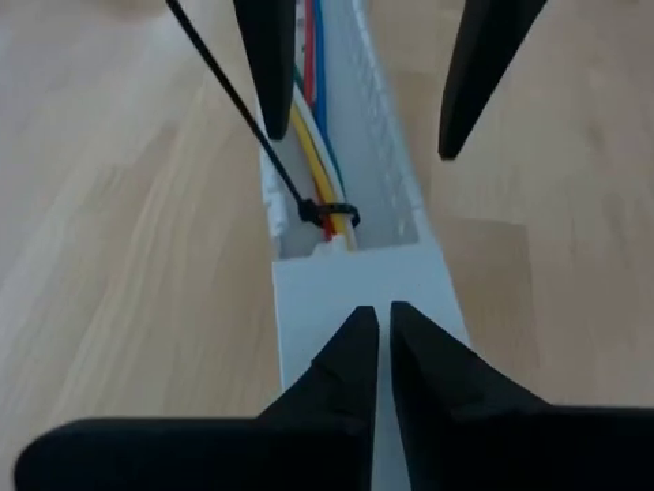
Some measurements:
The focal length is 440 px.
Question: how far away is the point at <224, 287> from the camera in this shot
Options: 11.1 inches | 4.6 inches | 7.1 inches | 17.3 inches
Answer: 7.1 inches

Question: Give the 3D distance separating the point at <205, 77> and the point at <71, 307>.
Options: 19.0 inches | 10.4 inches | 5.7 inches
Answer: 5.7 inches

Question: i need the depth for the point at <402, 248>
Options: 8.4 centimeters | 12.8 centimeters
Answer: 12.8 centimeters

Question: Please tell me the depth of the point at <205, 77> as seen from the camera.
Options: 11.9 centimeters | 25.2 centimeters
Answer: 25.2 centimeters

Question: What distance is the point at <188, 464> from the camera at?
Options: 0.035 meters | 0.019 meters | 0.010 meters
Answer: 0.035 meters

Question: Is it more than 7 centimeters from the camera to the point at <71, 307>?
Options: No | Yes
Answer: Yes

